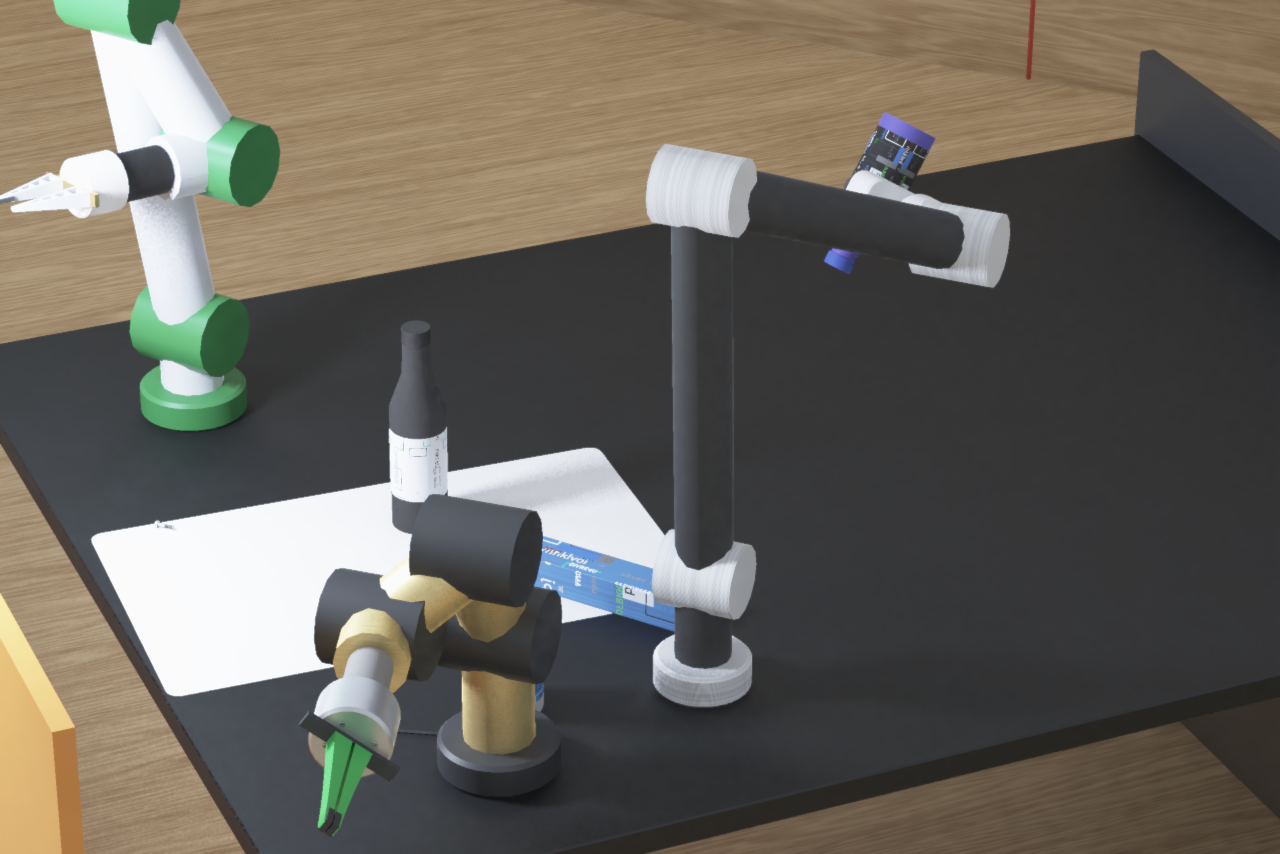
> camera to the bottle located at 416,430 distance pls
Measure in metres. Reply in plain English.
Around 3.97 m.
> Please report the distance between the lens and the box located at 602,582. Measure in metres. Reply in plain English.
Its depth is about 3.89 m.
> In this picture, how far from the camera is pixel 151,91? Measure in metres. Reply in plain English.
Pixel 151,91 sits about 3.97 m away.
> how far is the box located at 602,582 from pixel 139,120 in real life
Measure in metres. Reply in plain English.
Best guess: 0.70 m.
